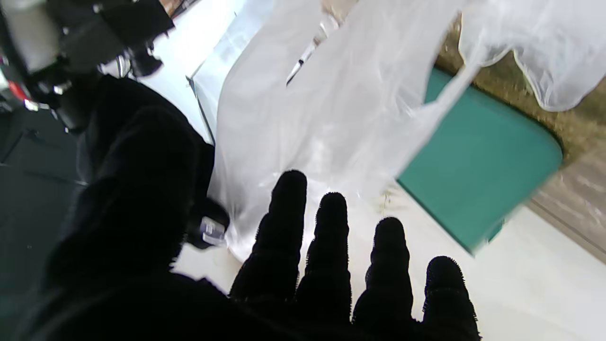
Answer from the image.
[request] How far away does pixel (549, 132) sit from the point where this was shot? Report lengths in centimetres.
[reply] From the lens, pixel (549, 132) is about 25.8 centimetres away.
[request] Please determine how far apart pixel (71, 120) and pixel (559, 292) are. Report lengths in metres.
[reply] The actual distance between pixel (71, 120) and pixel (559, 292) is close to 0.715 metres.
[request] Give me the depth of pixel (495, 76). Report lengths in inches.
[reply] Pixel (495, 76) has a depth from the camera of 10.2 inches.
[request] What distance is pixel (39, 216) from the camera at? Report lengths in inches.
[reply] Measured from the camera, pixel (39, 216) is 86.7 inches away.
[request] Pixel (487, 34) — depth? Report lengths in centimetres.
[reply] In this image, the depth of pixel (487, 34) is roughly 19.9 centimetres.
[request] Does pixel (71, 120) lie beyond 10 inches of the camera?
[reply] no
